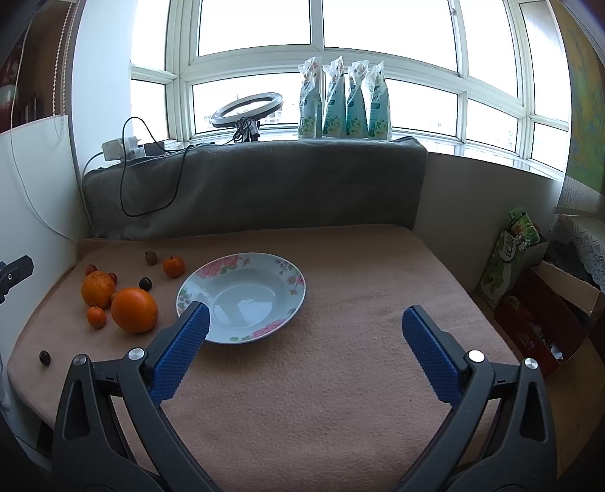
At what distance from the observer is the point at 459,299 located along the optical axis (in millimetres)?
292

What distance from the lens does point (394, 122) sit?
1.104 m

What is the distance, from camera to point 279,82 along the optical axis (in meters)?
0.994

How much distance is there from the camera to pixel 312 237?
45.7 cm

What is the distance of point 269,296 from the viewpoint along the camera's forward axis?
32.3 centimetres

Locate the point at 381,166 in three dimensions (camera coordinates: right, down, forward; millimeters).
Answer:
(152, -143, 426)

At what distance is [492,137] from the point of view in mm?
1082

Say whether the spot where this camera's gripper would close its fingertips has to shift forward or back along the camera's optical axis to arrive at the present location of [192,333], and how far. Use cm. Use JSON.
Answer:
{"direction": "back", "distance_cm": 4.1}

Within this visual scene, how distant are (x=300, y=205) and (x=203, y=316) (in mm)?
373

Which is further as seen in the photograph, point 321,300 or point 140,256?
point 140,256

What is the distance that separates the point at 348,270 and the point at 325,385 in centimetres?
20.4

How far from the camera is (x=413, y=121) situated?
3.595 feet

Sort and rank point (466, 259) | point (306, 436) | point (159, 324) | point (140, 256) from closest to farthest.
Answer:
point (306, 436)
point (159, 324)
point (140, 256)
point (466, 259)

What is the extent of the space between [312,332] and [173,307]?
21.1cm

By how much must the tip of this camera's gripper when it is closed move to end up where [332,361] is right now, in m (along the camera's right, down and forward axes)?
(0.029, 0.097, 0.100)

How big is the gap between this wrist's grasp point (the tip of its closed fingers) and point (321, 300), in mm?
197

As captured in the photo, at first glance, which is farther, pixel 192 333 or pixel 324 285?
pixel 324 285

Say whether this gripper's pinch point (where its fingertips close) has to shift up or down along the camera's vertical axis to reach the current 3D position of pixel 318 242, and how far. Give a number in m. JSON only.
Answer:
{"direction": "up", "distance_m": 0.031}

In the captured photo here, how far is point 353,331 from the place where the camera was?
26.4cm

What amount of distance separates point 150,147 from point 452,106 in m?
1.502

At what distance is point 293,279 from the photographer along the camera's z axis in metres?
0.325

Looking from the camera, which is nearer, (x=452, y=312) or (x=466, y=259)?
(x=452, y=312)

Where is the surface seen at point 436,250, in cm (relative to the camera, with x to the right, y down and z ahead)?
(34.8, 2.9, 54.6)

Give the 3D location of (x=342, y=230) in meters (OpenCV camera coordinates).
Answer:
(0.080, -0.019, 0.478)

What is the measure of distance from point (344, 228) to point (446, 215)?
0.879 feet

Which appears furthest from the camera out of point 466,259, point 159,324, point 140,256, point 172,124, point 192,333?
point 172,124

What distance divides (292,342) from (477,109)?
1629 millimetres
